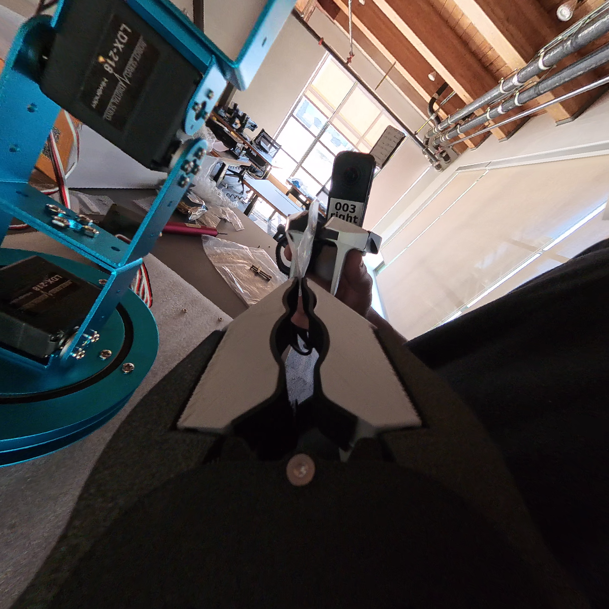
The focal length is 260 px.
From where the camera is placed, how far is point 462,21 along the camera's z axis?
3114 millimetres

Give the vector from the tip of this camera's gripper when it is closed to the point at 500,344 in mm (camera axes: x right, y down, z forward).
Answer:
(205, 56, 114)

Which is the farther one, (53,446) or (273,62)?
(273,62)

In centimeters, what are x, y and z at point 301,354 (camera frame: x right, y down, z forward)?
(-0.4, 7.0, 35.9)

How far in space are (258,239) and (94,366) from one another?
52.1 cm

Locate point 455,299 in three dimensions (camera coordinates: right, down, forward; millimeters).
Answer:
(1395, -43, 2362)

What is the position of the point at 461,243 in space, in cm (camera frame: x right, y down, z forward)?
(182.2, -71.4, 297.4)

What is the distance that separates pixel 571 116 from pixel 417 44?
2213 millimetres

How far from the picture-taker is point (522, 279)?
1.869 meters

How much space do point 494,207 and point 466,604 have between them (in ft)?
12.232

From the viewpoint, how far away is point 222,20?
4.910 meters

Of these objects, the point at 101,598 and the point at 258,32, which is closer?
the point at 101,598

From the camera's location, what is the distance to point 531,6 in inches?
91.41

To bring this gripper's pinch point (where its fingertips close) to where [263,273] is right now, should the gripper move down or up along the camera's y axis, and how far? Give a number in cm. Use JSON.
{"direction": "up", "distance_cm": 4.7}

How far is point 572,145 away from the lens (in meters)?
2.347

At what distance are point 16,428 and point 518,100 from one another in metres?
3.982

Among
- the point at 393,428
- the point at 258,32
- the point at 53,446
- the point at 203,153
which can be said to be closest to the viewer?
the point at 393,428

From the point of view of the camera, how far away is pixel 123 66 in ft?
0.284

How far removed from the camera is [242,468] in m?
0.052

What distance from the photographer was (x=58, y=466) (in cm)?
15.8

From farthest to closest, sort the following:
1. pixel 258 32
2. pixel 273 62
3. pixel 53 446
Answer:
1. pixel 273 62
2. pixel 53 446
3. pixel 258 32

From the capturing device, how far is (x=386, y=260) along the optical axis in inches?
190.04

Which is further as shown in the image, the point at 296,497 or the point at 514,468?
the point at 514,468

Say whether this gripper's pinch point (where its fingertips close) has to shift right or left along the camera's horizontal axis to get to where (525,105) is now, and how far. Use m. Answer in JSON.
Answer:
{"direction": "right", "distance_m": 2.691}

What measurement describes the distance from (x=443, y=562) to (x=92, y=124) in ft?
0.504

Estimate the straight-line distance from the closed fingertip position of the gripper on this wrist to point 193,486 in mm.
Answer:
117

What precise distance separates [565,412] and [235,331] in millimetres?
240
